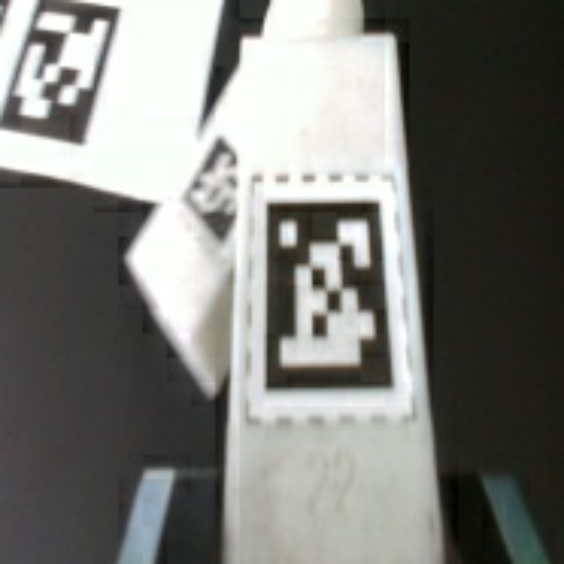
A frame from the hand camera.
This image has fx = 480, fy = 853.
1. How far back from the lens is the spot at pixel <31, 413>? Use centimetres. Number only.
18.5
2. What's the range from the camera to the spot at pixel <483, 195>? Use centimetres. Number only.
18.7
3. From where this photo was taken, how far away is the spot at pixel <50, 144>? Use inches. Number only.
8.6
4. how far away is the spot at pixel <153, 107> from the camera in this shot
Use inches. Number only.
8.5
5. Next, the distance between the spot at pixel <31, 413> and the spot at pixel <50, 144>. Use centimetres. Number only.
7.2
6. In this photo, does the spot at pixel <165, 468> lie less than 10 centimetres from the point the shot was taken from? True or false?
False.
